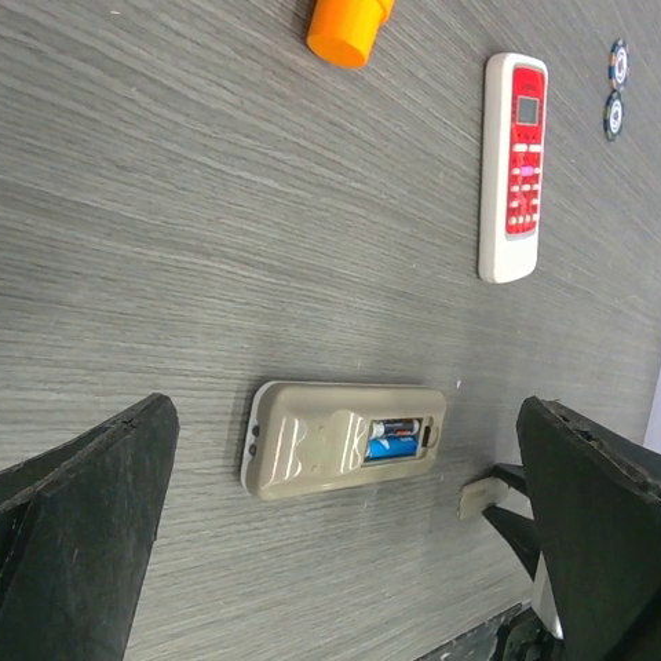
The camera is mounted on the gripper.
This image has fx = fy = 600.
longest dimension the red-and-white remote
A rough figure will do. Use a full sentence.
Measured along its longest side, the red-and-white remote is about 131 millimeters.
Judging by the image, how wide do you think the beige battery cover is? A rough figure will do. Use a full sentence.
The beige battery cover is approximately 47 millimeters in width.
Please determine how far apart the red-and-white remote at pixel (515, 72) and the blue battery at pixel (390, 446) are. A rough figure will do. Use a full sentence.
The distance separating the red-and-white remote at pixel (515, 72) and the blue battery at pixel (390, 446) is roughly 220 millimeters.
Find the depth of the blue battery at pixel (390, 446). A rough figure will do. Use a full sentence.
The blue battery at pixel (390, 446) appears at a camera distance of 293 millimeters.
